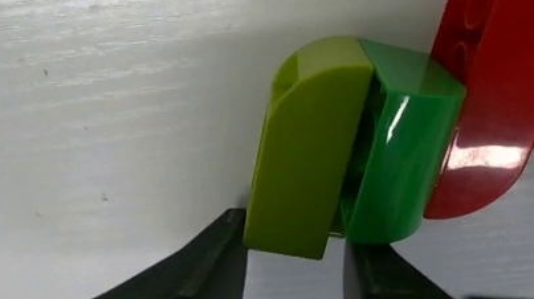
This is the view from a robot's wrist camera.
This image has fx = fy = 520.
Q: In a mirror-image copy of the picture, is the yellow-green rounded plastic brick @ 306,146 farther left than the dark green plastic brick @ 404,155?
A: no
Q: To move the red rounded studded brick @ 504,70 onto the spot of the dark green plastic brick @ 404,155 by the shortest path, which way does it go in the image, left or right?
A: left
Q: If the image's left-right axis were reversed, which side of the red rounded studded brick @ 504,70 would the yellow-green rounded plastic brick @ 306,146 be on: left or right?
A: right
